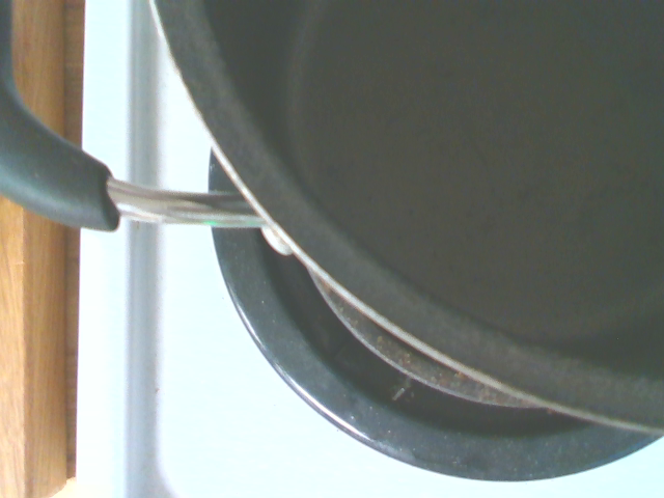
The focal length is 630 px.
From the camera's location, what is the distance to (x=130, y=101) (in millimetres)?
203

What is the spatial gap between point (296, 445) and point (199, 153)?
0.325ft

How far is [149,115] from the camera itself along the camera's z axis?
205mm

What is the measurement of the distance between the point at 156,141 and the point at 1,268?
2.47 inches

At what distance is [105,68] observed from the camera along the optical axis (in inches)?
7.94

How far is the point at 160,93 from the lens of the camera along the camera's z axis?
0.21 metres

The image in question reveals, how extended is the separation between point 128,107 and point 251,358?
9.0 centimetres

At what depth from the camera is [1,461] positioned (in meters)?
0.20

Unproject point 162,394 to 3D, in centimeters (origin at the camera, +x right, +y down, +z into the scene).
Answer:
(-5.5, 4.9, 20.4)

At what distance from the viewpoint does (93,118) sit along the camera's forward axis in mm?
203

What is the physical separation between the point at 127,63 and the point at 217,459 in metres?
0.13

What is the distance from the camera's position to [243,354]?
7.98 inches

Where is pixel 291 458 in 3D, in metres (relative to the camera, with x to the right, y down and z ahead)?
(-0.013, 0.068, 0.201)

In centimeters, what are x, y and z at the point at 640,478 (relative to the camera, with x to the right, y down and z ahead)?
(9.6, 7.4, 19.9)

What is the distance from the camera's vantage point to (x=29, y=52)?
0.20m

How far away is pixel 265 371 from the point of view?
0.662ft
